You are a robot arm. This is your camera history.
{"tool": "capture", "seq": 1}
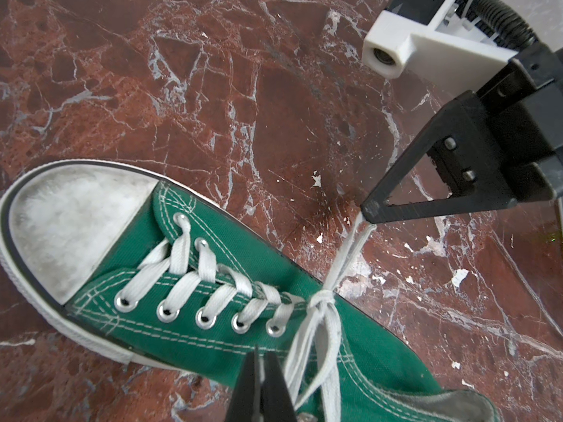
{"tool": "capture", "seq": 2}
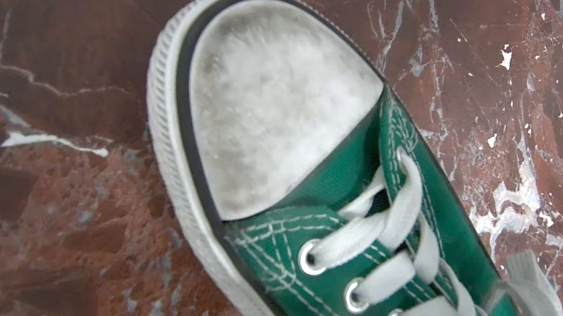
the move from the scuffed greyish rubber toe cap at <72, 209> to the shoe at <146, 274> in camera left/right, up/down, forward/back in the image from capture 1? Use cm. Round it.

Right: 3 centimeters, then down: 3 centimeters, then back: 0 centimeters.

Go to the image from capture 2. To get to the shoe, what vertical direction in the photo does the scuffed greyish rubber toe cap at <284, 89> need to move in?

Down.

